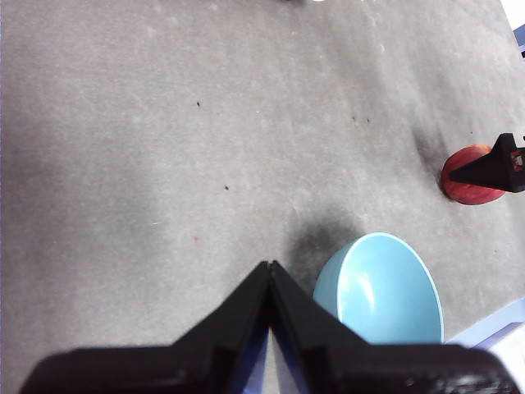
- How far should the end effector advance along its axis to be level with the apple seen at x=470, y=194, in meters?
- 0.326 m
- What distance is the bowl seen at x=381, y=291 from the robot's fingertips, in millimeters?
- 254 mm
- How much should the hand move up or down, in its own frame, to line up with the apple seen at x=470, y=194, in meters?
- Down by 0.086 m
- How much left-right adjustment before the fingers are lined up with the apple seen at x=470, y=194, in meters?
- Right by 0.246 m
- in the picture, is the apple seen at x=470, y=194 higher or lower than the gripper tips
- Higher
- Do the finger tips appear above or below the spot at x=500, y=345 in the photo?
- Above
